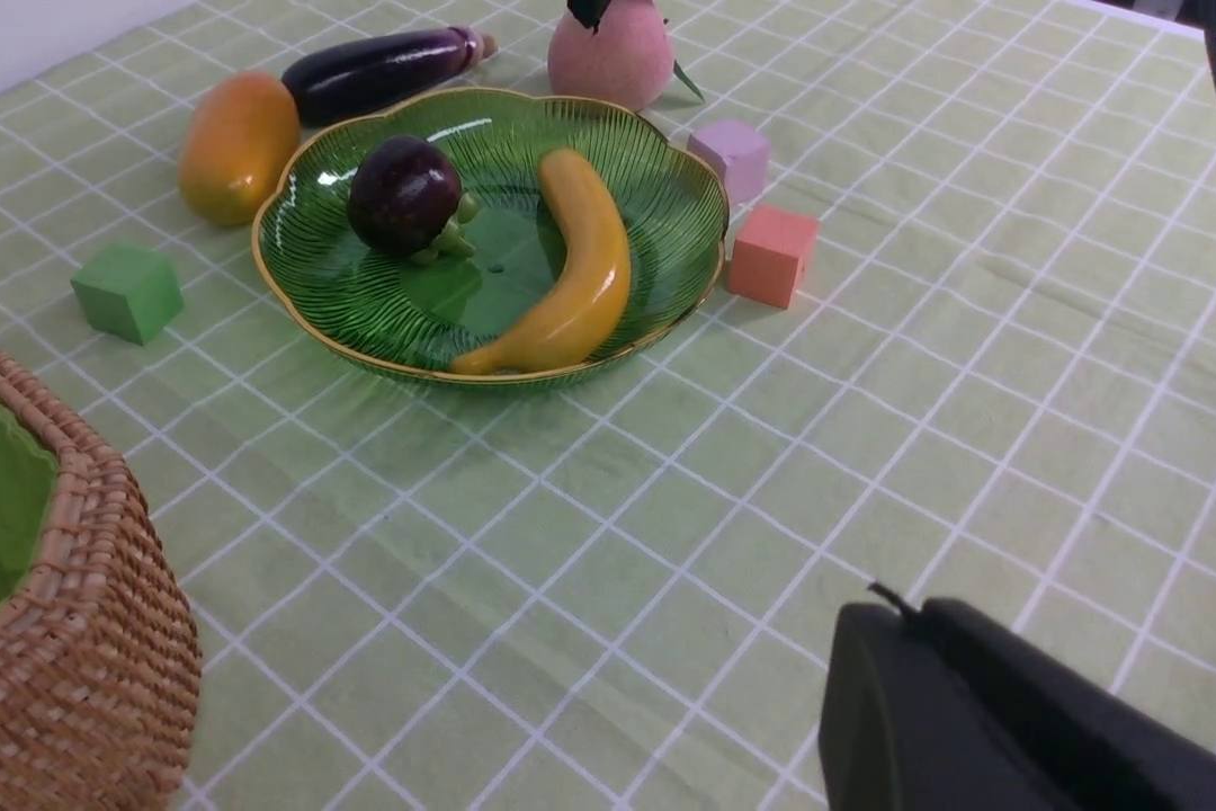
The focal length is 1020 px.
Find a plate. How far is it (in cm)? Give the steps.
Position in the image: (398, 313)
Opposite edges: (257, 216), (723, 263)
Size in the image = √((723 − 257)² + (263 − 216)²) = 468 px
Real size ≈ 24.1 cm
Depth = focal length × real size ÷ size in the image = 1020 × 24.1 ÷ 468 = 52.5 cm
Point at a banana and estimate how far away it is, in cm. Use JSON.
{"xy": [563, 328], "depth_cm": 48.2}
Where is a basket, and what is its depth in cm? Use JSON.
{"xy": [37, 719], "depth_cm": 28.4}
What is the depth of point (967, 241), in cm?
58.6
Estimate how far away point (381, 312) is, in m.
0.53
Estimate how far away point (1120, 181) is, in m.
0.62
